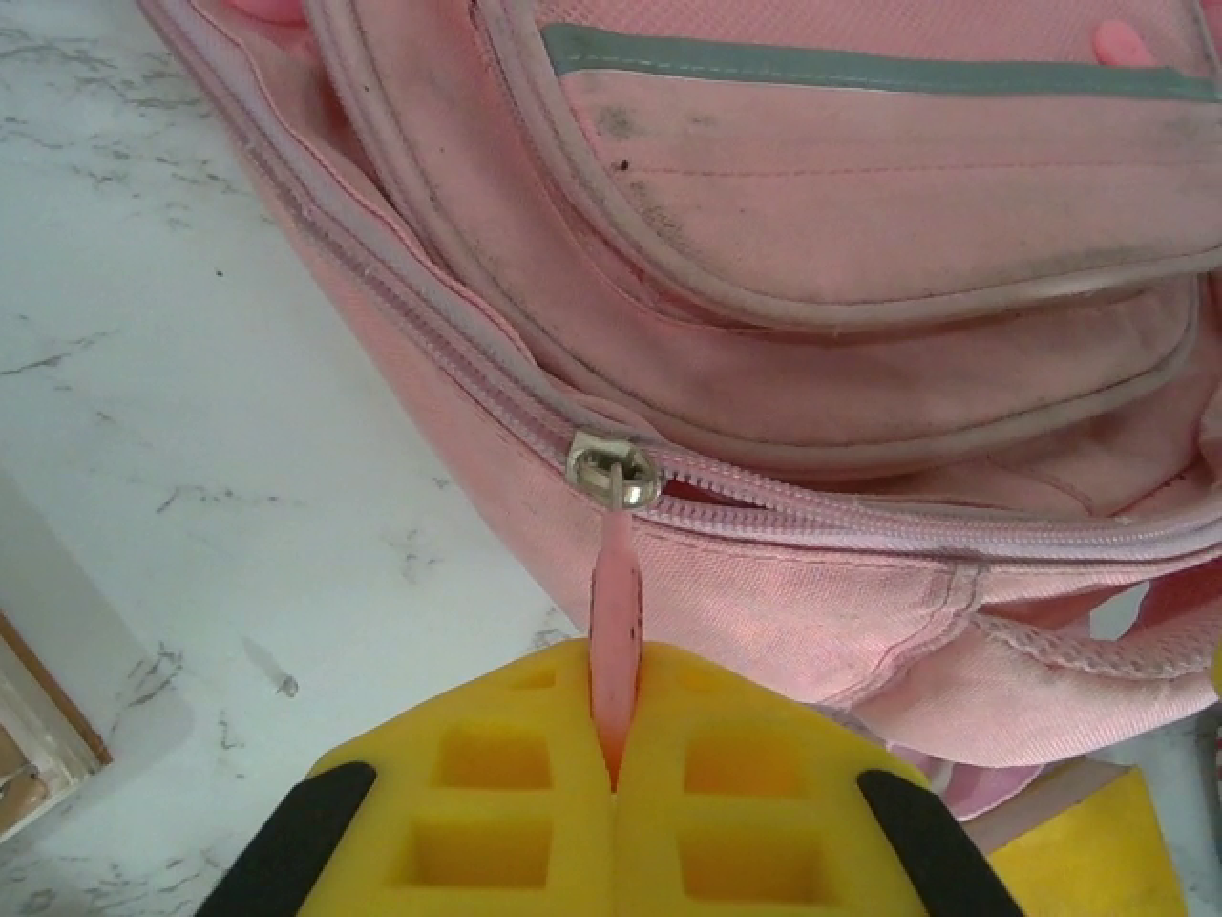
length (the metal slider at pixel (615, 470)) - 13 millimeters
